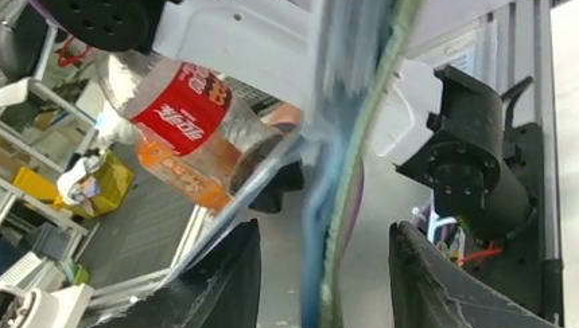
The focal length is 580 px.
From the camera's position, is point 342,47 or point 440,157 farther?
point 440,157

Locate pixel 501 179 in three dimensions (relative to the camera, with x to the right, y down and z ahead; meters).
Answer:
(0.162, 0.012, 0.434)

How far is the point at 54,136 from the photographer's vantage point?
4373 mm

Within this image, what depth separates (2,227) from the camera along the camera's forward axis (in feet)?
11.45

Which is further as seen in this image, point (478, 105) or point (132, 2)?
point (478, 105)

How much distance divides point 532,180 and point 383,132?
16.9 centimetres

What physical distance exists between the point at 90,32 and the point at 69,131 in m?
4.33

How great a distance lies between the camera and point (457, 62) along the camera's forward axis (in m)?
0.69

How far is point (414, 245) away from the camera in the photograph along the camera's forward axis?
12.1 cm

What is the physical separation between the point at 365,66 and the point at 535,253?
1.355 ft

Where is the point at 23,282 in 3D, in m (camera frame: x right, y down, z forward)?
(-1.307, 0.589, 2.960)

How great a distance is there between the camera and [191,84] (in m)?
0.65

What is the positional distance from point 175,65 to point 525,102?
0.37 meters

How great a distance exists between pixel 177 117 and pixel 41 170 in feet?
12.44

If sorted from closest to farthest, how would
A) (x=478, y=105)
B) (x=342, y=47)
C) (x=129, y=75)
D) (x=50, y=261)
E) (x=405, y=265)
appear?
(x=342, y=47)
(x=405, y=265)
(x=478, y=105)
(x=129, y=75)
(x=50, y=261)

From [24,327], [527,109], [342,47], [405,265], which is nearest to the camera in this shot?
[342,47]

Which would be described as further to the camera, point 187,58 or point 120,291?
point 120,291

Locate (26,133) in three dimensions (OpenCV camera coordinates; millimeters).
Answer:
(-1880, -218, 4307)

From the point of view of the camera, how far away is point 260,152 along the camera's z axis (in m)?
0.75

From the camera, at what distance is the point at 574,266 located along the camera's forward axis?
428mm

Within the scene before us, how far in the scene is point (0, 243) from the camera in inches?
125.05

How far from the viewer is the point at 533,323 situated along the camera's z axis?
0.267 ft

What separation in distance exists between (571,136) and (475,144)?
161 millimetres
